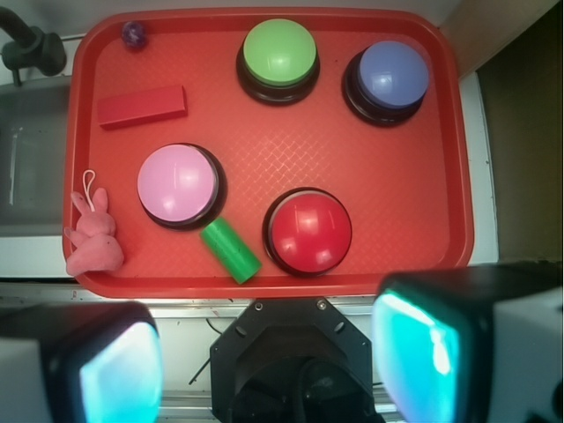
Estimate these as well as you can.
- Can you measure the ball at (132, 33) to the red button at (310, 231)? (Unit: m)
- 0.270 metres
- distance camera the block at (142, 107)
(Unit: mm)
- 285 millimetres
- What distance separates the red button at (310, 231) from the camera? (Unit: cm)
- 25.4 centimetres
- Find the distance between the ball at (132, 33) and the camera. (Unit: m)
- 0.285 metres
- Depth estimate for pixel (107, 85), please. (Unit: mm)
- 303 millimetres
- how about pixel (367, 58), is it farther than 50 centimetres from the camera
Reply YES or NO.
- NO
